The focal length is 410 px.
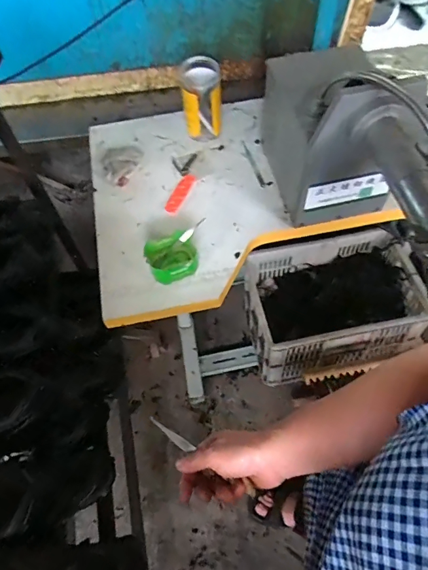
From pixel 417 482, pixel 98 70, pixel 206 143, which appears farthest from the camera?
pixel 98 70

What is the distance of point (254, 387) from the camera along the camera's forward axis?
5.010 ft

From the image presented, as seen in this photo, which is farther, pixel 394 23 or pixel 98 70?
pixel 394 23

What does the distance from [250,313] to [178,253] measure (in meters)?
0.787

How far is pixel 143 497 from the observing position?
4.398 ft

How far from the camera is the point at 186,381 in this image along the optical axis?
1499mm

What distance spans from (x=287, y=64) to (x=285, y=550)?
1.339m

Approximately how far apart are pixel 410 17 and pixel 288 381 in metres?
1.390

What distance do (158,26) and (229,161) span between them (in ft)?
1.421

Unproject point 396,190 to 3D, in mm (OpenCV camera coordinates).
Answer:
(260, -134, 586)

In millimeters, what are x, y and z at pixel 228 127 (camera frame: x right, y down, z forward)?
(38, -405, 1057)

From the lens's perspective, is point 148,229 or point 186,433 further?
point 186,433

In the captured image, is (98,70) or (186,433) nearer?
(98,70)

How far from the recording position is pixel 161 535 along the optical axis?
4.254ft

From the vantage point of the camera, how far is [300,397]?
149.8 cm

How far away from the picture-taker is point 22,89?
45.67 inches

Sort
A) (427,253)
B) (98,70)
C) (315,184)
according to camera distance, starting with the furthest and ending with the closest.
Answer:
(98,70)
(315,184)
(427,253)

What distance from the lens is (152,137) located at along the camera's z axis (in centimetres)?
102.8

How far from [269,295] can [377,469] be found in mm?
1195

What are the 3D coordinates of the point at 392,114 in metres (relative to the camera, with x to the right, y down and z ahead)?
(0.263, -0.251, 0.608)

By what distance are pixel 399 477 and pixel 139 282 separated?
0.654 m

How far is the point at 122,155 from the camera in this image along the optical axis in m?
0.992

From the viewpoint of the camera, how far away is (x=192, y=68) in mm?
919
